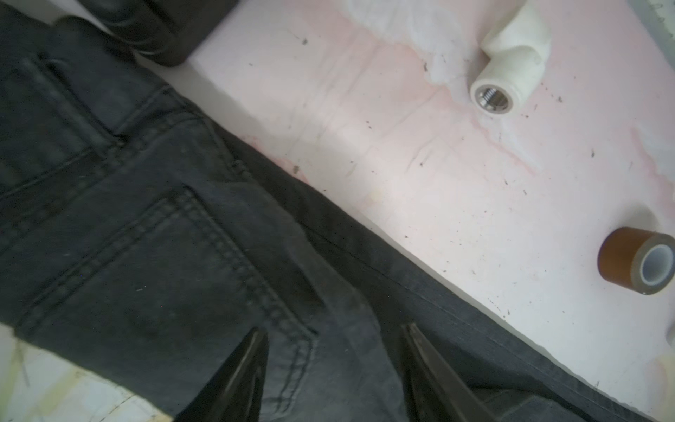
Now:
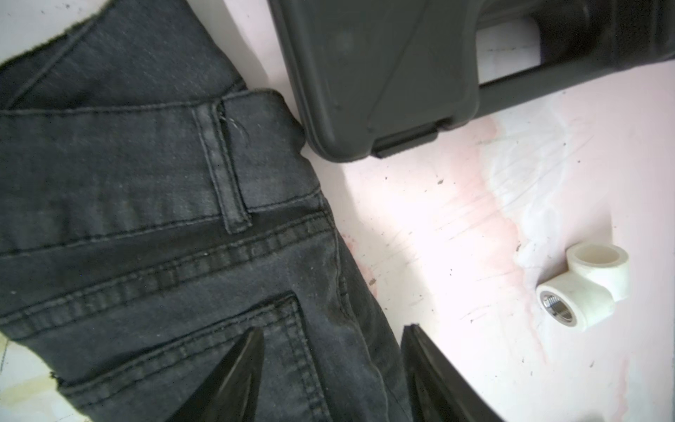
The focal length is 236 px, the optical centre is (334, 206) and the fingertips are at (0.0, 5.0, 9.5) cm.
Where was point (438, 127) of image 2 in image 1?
out of view
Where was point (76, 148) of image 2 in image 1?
out of view
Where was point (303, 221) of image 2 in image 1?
[164, 119]
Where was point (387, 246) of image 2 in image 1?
[289, 129]
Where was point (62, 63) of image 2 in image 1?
out of view
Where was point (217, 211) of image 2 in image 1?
[86, 144]
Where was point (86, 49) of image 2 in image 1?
out of view
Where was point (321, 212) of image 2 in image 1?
[183, 109]
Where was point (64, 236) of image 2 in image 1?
out of view
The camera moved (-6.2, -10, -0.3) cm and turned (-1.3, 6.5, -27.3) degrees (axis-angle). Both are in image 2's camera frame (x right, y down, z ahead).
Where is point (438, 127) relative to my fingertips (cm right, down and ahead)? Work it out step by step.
Same point in image 1: out of view, so can't triangulate
Depth by eye ≈ 9.9 cm
Right of the camera ≈ 4.3 cm
Down from the camera ≈ -3.1 cm
From the fingertips = (right, down, depth) − fingertips = (4.3, -3.1, 9.9) − (0.0, 5.0, 9.5) = (4.3, -8.1, 0.4) cm
Is that point where the fingertips would close? no
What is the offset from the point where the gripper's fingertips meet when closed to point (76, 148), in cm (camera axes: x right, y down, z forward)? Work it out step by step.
Same point in image 1: out of view, so can't triangulate
Depth by eye ≈ 10.5 cm
Right of the camera ≈ -11.5 cm
Down from the camera ≈ -2.4 cm
From the fingertips = (right, down, depth) − fingertips = (-11.5, -2.4, 10.5) − (0.0, 5.0, 9.5) = (-11.5, -7.4, 1.0) cm
Is that point where the fingertips would close? no
